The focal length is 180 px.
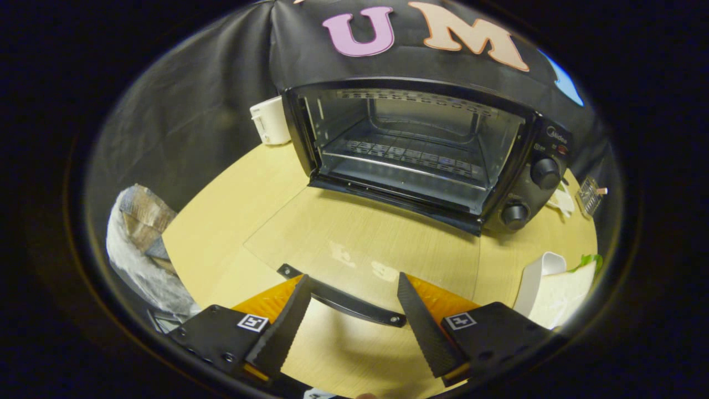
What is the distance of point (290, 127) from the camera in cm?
21.5

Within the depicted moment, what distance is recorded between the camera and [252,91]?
53.4 cm

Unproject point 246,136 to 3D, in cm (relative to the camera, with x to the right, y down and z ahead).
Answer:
(-49.7, -35.6, 62.9)

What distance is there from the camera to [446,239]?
0.225 metres

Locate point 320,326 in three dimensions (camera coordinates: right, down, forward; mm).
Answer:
(-46, 161, 166)

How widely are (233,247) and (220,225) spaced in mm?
91

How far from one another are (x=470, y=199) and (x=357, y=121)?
0.875ft

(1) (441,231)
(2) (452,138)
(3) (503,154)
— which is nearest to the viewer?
(3) (503,154)

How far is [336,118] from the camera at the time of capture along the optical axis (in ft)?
0.850

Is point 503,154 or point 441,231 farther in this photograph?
point 441,231

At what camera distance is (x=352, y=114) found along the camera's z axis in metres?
0.305

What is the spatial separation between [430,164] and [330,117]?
0.172m

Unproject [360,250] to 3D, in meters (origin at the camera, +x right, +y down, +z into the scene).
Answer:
(0.002, 0.067, 0.234)

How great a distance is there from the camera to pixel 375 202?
28.0 centimetres

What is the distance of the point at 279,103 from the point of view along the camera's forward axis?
37.3cm

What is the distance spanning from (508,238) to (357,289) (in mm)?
236

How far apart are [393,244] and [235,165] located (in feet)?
1.721

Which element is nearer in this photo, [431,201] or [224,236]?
[431,201]

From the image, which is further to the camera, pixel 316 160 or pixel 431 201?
pixel 316 160

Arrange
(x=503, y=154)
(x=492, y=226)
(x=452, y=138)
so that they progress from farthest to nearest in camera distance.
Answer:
(x=452, y=138) → (x=492, y=226) → (x=503, y=154)

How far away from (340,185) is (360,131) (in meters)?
0.166

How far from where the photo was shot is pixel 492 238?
210 mm

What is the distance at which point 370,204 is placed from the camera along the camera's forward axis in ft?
0.915
